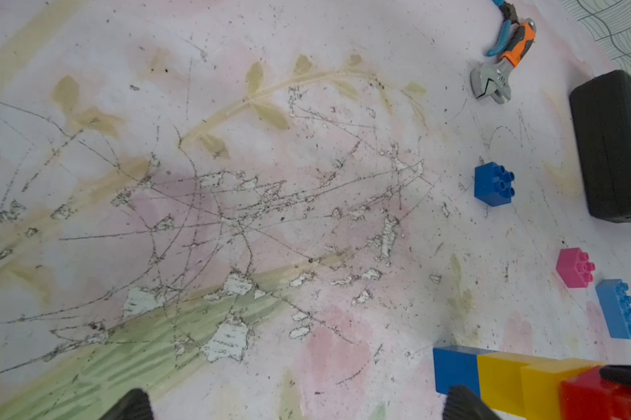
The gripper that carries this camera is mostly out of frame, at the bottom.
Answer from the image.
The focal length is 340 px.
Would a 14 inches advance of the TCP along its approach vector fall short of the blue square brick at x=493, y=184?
no
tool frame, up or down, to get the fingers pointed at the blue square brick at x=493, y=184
down
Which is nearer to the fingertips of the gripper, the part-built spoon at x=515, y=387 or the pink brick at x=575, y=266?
part-built spoon
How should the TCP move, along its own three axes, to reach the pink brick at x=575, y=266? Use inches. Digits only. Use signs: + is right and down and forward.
[+12.5, +5.3, +10.1]
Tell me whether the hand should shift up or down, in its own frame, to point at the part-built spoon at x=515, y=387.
down
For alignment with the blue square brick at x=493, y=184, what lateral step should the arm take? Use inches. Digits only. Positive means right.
+7.5
